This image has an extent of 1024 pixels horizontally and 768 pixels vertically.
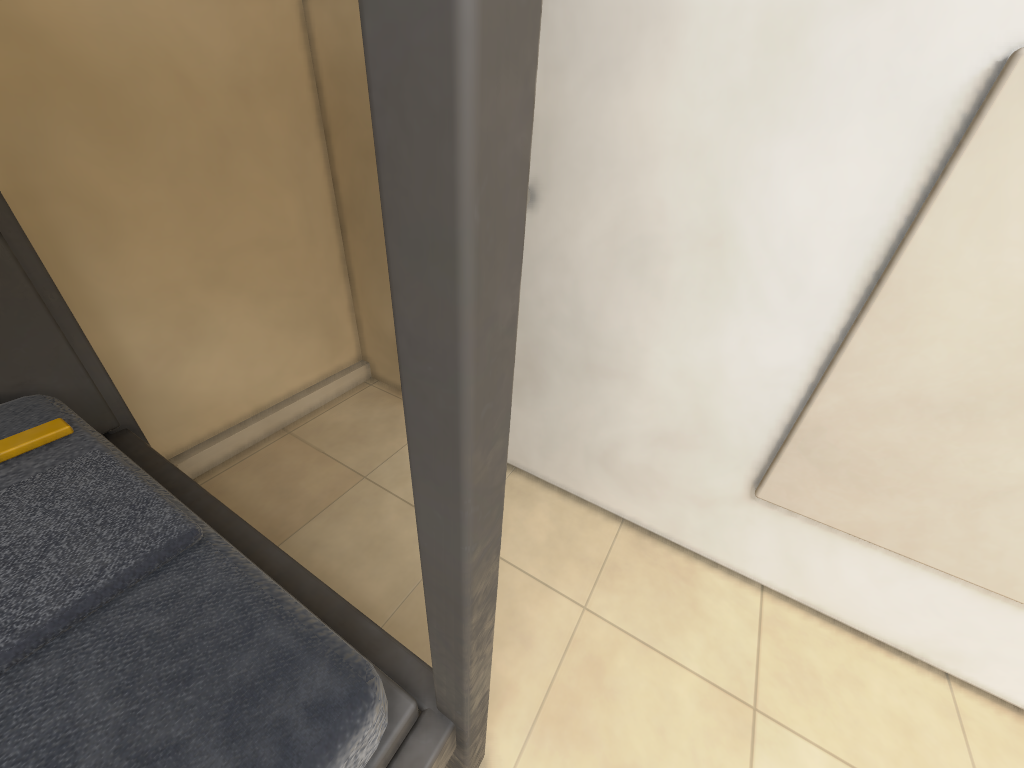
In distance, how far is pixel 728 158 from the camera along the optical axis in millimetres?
810

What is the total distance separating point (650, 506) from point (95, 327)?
5.743 feet

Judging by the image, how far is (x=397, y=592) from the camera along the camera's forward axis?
116.2cm

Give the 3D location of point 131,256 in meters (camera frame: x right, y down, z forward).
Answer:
(-1.096, -0.367, 1.147)

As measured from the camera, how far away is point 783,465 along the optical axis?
1.006m

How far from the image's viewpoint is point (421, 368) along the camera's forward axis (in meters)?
0.283

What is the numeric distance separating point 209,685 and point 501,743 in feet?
2.256

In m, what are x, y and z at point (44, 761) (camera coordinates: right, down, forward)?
(-0.506, 0.409, 0.431)

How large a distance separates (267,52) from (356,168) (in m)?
0.387

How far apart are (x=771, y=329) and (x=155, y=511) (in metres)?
1.260

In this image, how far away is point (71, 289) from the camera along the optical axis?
3.494ft

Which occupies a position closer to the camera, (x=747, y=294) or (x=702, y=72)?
(x=702, y=72)

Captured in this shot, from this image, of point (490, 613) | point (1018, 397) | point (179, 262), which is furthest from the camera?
point (179, 262)

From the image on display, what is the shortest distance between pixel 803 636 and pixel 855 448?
616 mm

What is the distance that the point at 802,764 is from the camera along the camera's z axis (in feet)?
2.948

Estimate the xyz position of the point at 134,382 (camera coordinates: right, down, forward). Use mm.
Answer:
(-1186, -5, 1252)

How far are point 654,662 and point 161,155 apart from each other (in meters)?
1.950

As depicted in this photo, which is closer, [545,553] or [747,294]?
[747,294]

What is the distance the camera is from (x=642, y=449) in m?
1.240

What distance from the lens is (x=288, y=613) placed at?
57.7cm

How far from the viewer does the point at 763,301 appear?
89.2cm

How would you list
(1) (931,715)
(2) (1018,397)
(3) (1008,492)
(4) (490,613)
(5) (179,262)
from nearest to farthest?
(4) (490,613), (2) (1018,397), (3) (1008,492), (1) (931,715), (5) (179,262)

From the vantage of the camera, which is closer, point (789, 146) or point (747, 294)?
point (789, 146)
